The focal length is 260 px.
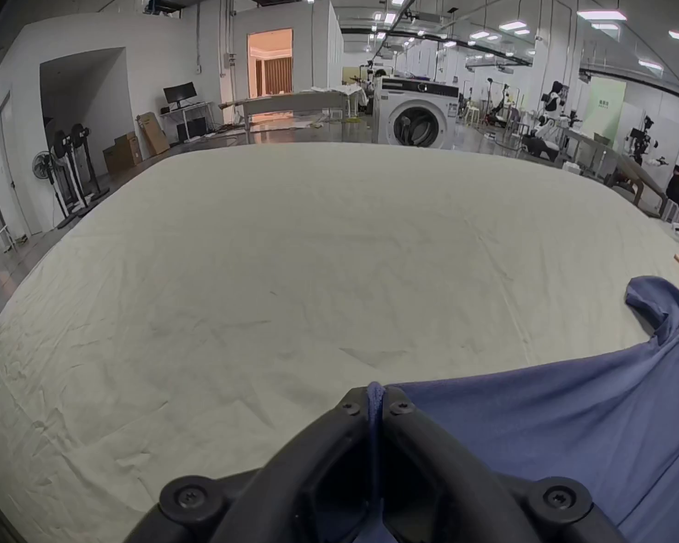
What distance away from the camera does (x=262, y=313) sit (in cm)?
25.7

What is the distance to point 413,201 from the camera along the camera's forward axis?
1.472ft

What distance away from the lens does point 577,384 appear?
0.379ft

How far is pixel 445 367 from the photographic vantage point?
0.203 m

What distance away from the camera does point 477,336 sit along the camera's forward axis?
223 millimetres

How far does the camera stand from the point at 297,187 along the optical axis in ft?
1.667

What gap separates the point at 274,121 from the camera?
5.498m

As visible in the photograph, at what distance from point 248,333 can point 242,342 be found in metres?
0.012

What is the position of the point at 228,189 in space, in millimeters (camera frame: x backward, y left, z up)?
(-524, 245, 177)

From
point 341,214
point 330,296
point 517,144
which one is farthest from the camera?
point 517,144

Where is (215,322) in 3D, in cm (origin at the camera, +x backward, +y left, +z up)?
(-24.9, 12.9, -5.1)

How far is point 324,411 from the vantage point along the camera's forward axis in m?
0.180

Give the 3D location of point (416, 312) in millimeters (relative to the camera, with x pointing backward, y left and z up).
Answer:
(-252, -77, -41)

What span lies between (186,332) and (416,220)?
351 millimetres

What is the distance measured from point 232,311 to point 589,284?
478mm

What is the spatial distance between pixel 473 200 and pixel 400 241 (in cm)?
23.1

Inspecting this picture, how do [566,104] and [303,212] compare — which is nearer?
[303,212]

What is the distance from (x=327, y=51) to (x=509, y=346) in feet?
23.188

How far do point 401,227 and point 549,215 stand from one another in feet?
1.175

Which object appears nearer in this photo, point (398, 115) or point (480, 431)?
point (480, 431)

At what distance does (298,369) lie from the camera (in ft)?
0.686

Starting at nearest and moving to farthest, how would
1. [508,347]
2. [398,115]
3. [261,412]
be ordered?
[261,412], [508,347], [398,115]

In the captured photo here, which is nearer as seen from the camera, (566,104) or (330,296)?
(330,296)
